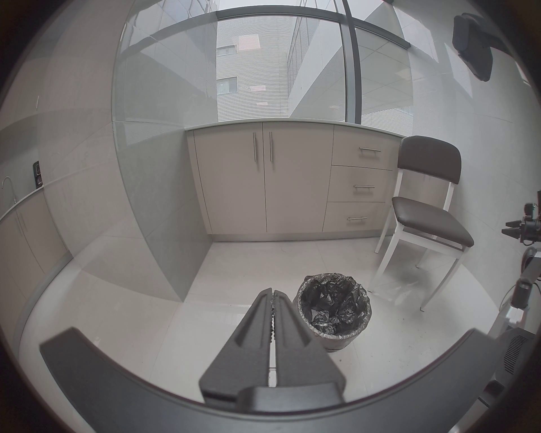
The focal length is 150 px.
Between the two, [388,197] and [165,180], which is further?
[388,197]

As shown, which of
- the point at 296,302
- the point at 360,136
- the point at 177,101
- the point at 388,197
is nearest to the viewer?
the point at 296,302

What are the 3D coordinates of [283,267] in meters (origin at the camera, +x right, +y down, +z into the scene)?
(0.080, 0.304, 0.842)

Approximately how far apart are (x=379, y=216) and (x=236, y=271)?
1.052m

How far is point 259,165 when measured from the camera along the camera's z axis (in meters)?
0.756

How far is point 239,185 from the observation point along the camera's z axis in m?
0.808

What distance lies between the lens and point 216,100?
3.244 ft

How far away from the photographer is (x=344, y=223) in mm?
932

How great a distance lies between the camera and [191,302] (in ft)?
2.011

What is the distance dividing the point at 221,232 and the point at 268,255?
0.356 metres

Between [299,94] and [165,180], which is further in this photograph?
[299,94]

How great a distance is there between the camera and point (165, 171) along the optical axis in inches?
20.91

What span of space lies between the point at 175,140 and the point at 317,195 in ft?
2.680

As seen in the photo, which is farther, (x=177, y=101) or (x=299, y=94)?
(x=299, y=94)

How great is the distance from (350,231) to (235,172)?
91.0cm

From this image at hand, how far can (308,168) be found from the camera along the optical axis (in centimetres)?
76.3

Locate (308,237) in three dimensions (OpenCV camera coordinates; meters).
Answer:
(0.280, 0.154, 1.048)

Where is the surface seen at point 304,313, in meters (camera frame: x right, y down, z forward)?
(0.105, 0.294, 0.386)

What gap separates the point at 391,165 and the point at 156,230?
1310mm

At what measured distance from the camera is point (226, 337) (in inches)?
18.79

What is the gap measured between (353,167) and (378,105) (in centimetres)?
84.8

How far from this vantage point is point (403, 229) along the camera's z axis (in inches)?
17.61

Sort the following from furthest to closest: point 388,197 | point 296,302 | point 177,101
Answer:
1. point 388,197
2. point 177,101
3. point 296,302
